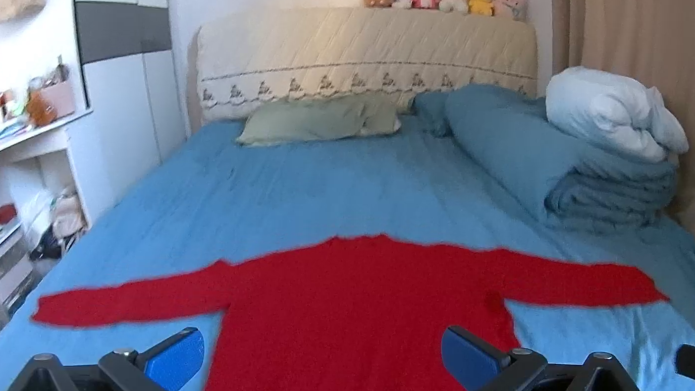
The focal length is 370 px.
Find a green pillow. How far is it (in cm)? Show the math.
Location: (320, 118)
Endpoints: (245, 124), (396, 112)
Apparent size = sqrt((396 - 245)^2 + (124 - 112)^2) = 151 px
True size: about 72.2 cm
Depth = focal length * true size / apparent size = 370 * 72.2 / 151 = 176.9 cm
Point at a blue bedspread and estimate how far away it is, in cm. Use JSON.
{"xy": [221, 200], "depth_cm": 111.4}
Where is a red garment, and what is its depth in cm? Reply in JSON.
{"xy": [331, 337], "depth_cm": 56.7}
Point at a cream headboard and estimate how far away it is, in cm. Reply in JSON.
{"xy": [262, 55], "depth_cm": 192.3}
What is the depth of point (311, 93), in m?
1.99
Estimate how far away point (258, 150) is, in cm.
156.8
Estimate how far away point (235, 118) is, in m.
2.05
